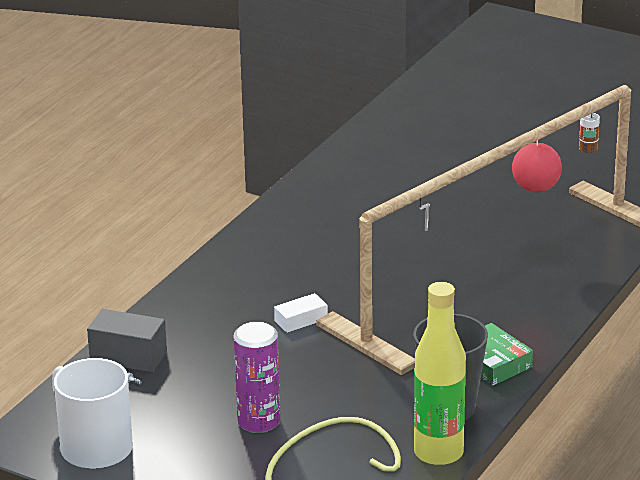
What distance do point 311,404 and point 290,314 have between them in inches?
6.79

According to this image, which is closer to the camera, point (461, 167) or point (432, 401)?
point (432, 401)

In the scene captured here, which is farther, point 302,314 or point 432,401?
point 302,314

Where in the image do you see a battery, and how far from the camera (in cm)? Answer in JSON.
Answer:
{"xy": [589, 133], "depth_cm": 295.7}

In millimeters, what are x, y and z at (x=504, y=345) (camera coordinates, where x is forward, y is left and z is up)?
(2750, -235, -134)

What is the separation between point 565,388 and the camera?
12.641 ft

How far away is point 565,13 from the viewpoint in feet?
15.98

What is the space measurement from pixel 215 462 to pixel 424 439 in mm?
253

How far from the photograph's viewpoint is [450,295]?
8.140 feet

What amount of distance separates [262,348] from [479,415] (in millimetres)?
295

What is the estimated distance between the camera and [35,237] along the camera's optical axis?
432.7 centimetres

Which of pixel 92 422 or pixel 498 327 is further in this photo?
pixel 498 327

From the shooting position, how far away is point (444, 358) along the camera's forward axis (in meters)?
2.51

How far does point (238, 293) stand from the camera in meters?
2.92

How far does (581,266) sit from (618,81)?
1.845ft

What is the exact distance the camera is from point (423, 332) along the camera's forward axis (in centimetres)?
265.2

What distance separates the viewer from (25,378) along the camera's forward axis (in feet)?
12.82

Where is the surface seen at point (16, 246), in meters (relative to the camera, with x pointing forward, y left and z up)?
(4.298, 0.605, -0.013)
